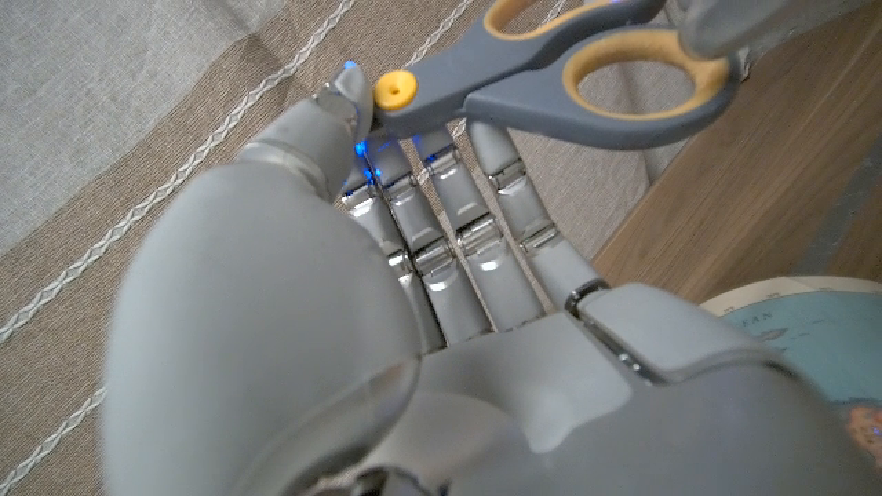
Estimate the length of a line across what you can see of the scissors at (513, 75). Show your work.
Physical size ≈ 10.8 cm
Opposite edges: (383, 75), (739, 75)
Size in pixels = 739 - 383 = 356 px
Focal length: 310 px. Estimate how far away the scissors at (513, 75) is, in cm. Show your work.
Distance = focal length × physical size / size in pixels = 310 × 10.8 / 356 = 9.4 cm
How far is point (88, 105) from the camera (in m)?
0.343
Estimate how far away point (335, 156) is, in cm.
8.4
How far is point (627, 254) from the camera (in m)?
0.466
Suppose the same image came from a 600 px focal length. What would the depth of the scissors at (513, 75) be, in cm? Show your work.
Distance = focal length × physical size / size in pixels = 600 × 10.8 / 356 = 18.2 cm
